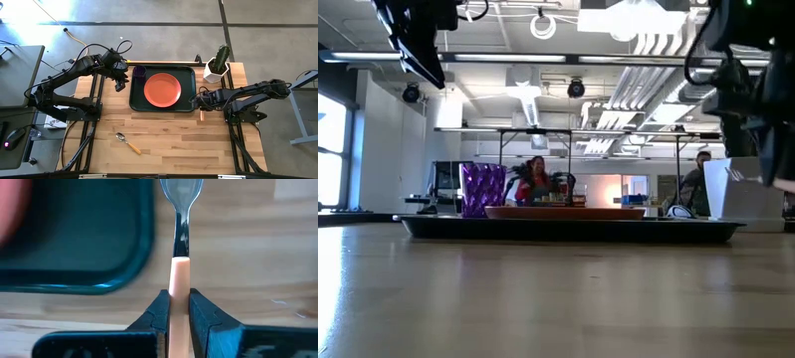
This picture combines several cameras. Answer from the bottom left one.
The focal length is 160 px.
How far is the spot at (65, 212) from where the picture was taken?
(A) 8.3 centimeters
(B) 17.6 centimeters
(B)
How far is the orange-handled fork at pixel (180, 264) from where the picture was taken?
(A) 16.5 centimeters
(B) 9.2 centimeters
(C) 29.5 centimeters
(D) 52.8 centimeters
(B)
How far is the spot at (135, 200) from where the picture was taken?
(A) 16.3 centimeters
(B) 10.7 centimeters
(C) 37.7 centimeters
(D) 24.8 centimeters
(A)
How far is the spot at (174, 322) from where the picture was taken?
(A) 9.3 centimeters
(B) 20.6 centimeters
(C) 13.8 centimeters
(A)
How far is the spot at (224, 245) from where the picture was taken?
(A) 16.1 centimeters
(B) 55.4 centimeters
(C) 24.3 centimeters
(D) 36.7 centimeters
(A)
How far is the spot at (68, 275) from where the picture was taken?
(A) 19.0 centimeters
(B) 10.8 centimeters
(A)
